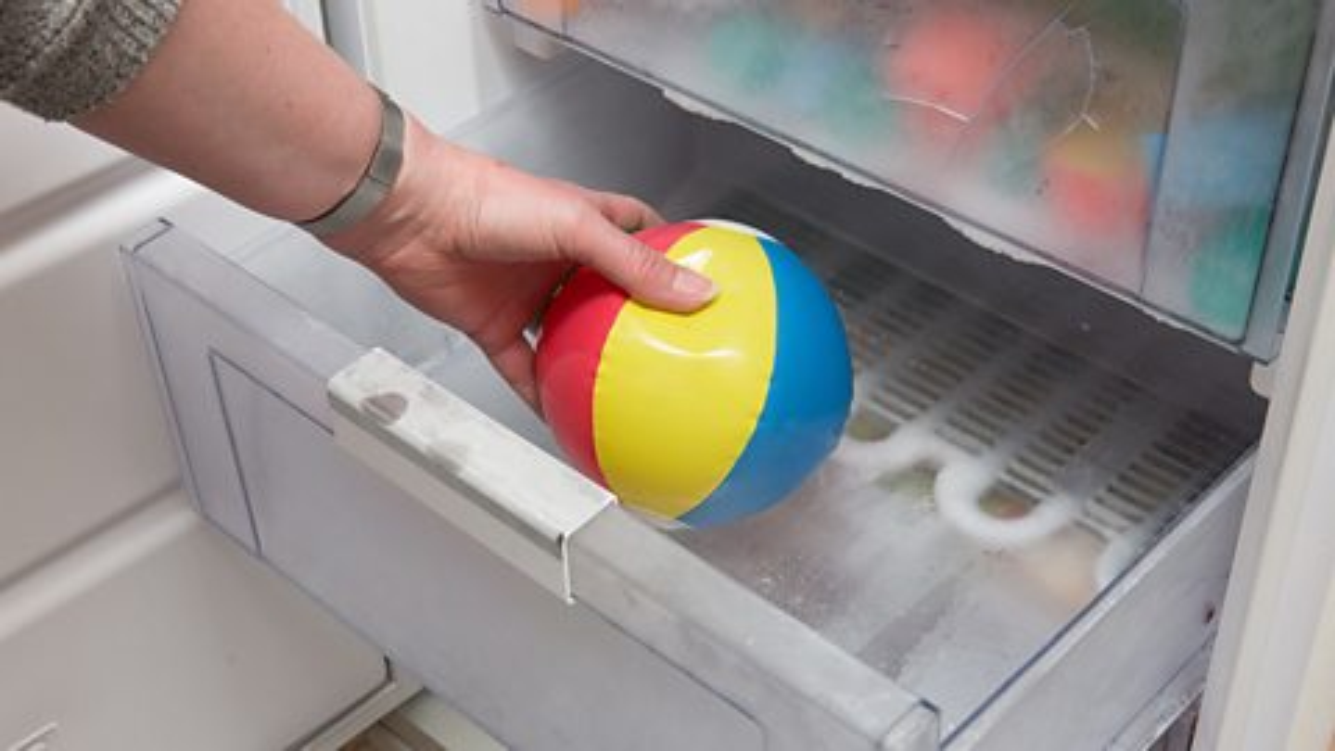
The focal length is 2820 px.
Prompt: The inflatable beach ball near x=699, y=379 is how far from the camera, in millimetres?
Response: Its depth is about 1160 mm.

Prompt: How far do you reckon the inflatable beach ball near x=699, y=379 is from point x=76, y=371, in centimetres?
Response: That's roughly 29.3 cm.

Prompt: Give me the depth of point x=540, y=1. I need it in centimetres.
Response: About 130.5 cm from the camera.

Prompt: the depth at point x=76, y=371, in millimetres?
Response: Roughly 1257 mm from the viewpoint.

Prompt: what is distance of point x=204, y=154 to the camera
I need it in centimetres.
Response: That's 108.1 cm.

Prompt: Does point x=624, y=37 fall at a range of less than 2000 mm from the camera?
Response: yes

